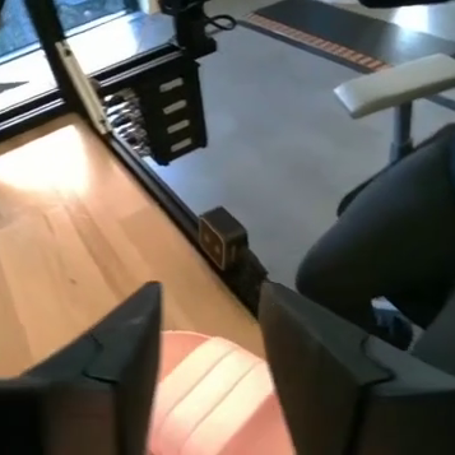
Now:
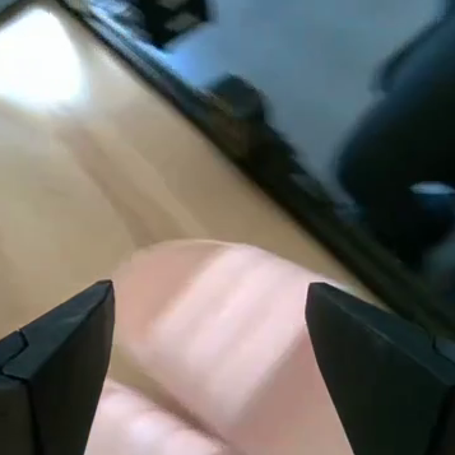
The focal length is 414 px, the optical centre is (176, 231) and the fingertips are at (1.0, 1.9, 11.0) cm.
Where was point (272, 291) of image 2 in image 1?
[238, 373]
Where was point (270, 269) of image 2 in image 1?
[237, 357]
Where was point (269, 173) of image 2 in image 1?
[243, 284]
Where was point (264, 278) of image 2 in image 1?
[233, 363]
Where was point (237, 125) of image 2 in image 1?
[222, 246]
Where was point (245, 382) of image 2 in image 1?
[215, 441]
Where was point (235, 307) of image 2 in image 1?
[210, 385]
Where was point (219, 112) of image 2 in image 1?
[209, 233]
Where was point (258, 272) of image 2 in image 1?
[228, 359]
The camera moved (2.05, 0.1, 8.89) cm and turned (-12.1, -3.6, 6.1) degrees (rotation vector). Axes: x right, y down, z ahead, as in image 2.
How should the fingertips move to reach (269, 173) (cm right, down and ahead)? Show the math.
Same point in image 1: (243, 284)
Lens distortion: small, but the point shifts too little to triangulate reliably
Estimated depth: about 31.2 cm
Right of the camera = (x - centre x) * depth / focal length = (269 - 176) * 31.2 / 414 = 7.0 cm
Down from the camera = (y - centre y) * depth / focal length = (173 - 231) * 31.2 / 414 = -4.4 cm
From the fingertips = (right, down, depth) - fingertips = (7.0, -4.4, 31.2) - (1.0, 1.9, 11.0) = (6.0, -6.3, 20.2) cm
Between the fingers? no
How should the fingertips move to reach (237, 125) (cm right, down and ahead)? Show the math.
Same point in image 1: (222, 246)
Lens distortion: small
Corrected for the turn = (222, 246) rotated by (12.1, 3.6, -6.1) degrees = (246, 151)
Shift in y = 151 - 125 = 26 px
Pixels from centre = 151 - 231 = -80 px
Depth = (focal length * move down - pixels from centre * move ahead) / shift = (414 * 0.1 - (-80) * 8.89) / 26 = (41.4 - (-711.2)) / 26 = 752.6 / 26 = 28.9 cm
Right of the camera = (x - centre x) * depth / focal length = (237 - 176) * 28.9 / 414 = 4.3 cm
Down from the camera = (y - centre y) * depth / focal length = (125 - 231) * 28.9 / 414 = -7.4 cm
From the fingertips = (right, down, depth) - fingertips = (4.3, -7.4, 28.9) - (1.0, 1.9, 11.0) = (3.3, -9.3, 17.9) cm
Between the fingers? no
